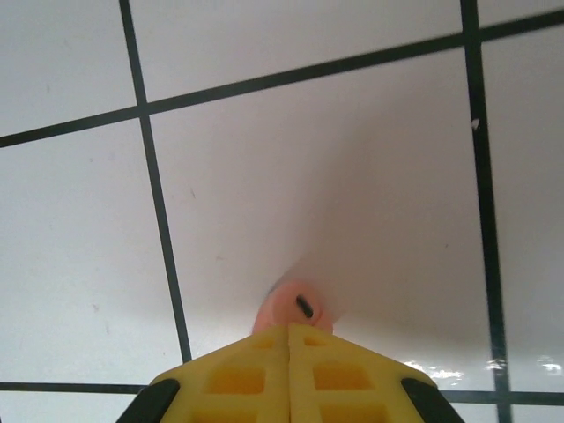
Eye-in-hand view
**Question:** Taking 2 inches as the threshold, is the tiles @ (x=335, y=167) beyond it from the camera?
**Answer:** yes

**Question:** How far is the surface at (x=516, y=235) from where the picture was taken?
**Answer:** 3.6 inches

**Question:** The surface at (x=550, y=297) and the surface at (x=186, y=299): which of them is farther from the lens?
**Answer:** the surface at (x=186, y=299)

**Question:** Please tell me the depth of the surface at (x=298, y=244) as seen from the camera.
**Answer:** 4.3 inches

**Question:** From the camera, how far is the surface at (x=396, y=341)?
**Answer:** 4.1 inches

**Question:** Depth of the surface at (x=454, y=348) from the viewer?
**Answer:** 4.0 inches

